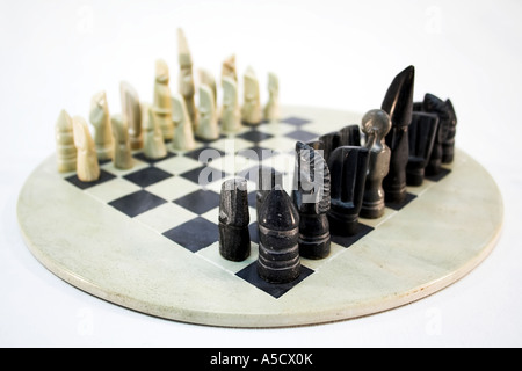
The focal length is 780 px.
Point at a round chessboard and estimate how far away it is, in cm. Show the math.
Pixel: (181, 235)
Endpoints: (21, 228), (498, 235)
Span in the image = √((498 − 21)² + (235 − 228)²) = 477 px
Physical span ≈ 28.2 cm
Distance = focal length × physical span / span in the image = 780 × 28.2 / 477 = 46.1 cm
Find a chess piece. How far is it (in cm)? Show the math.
Pixel: (398, 132)
Endpoints: (393, 202), (403, 70)
Span in the image = √((403 − 393)² + (202 − 70)²) = 132 px
Physical span ≈ 8.3 cm
Distance = focal length × physical span / span in the image = 780 × 8.3 / 132 = 49.0 cm
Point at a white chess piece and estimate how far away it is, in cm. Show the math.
Pixel: (162, 100)
Endpoints: (159, 59), (166, 139)
Span in the image = √((166 − 159)² + (139 − 59)²) = 80 px
Physical span ≈ 6.1 cm
Distance = focal length × physical span / span in the image = 780 × 6.1 / 80 = 59.5 cm
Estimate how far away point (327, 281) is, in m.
0.431
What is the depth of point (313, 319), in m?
0.411
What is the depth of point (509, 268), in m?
0.455
